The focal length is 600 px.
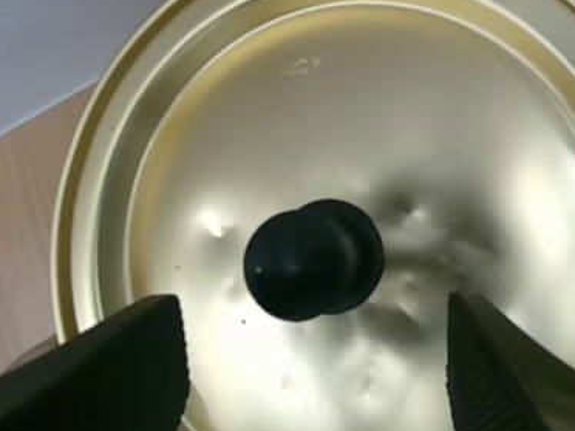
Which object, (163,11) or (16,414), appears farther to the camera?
(163,11)

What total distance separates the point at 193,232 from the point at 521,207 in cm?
8.9

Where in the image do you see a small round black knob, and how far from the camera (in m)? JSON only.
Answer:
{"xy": [314, 260], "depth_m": 0.130}

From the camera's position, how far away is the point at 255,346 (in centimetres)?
16.5

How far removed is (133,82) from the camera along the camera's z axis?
175 millimetres

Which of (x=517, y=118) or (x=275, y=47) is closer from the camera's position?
(x=517, y=118)

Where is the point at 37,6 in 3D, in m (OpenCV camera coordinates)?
(-0.081, -0.069, 0.205)

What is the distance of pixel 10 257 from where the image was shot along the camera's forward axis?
0.979 ft

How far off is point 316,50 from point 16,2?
10.4cm

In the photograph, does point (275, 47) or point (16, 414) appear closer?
point (16, 414)

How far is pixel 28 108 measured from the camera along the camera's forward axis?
10.96 inches

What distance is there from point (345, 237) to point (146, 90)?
78 mm

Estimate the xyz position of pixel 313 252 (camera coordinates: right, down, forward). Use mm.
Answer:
(6, 8, 131)

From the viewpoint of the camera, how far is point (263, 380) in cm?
16.5

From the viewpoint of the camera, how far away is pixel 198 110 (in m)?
0.17

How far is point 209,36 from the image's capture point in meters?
0.17

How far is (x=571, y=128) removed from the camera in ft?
0.43
